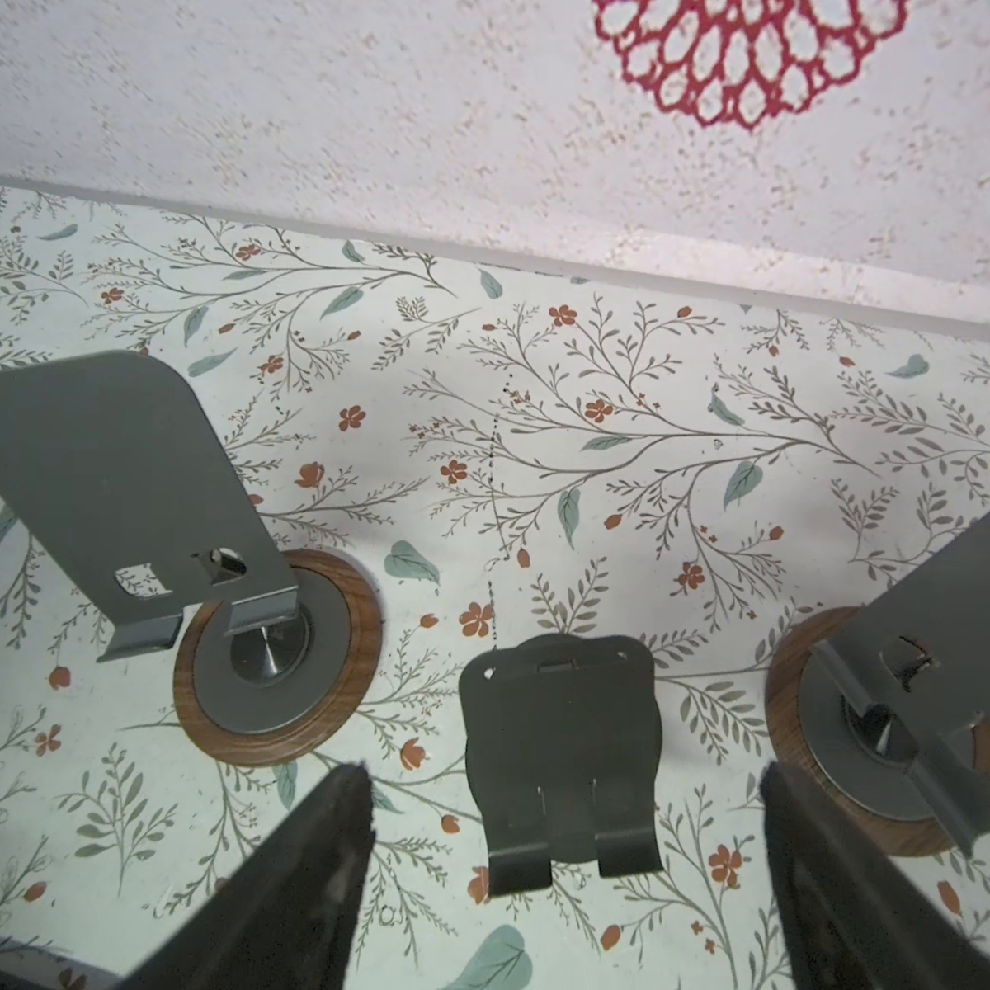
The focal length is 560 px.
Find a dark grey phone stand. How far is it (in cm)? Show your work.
Position in the image: (560, 699)
Edge pixels: (466, 771), (661, 748)
Size in the image = sqrt((661 - 466)**2 + (771 - 748)**2) = 196 px
Actual size ~ 6.2 cm
Distance = focal length * actual size / size in the image = 560 * 6.2 / 196 = 17.7 cm
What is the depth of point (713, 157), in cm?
34.5
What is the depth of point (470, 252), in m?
0.41
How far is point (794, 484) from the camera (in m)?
0.30
